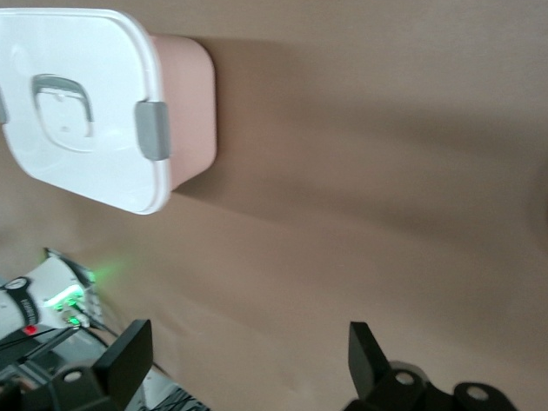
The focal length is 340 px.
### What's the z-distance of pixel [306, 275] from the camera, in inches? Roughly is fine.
21 in or so.

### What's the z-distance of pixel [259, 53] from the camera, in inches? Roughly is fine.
18 in or so.

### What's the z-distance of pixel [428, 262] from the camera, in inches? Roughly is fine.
17 in or so.

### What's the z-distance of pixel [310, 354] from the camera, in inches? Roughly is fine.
24 in or so.

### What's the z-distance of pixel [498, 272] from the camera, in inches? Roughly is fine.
16 in or so.

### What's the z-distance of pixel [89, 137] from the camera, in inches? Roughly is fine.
17 in or so.

